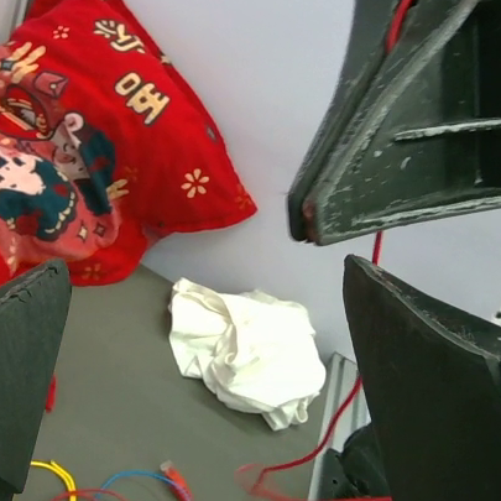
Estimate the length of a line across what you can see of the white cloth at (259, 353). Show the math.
Physical size ≈ 23.8 cm
Endpoints: (169, 308), (323, 385)
Size in the image = √((323 − 169)² + (385 − 308)²) = 172 px
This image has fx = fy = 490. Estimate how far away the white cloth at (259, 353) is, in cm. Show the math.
Distance = focal length × physical size ÷ size in the image = 490 × 23.8 ÷ 172 = 67.8 cm
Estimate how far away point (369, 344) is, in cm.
12.3
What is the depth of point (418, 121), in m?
0.13
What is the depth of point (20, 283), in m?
0.12
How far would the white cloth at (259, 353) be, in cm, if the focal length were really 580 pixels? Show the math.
Distance = focal length × physical size ÷ size in the image = 580 × 23.8 ÷ 172 = 80.3 cm
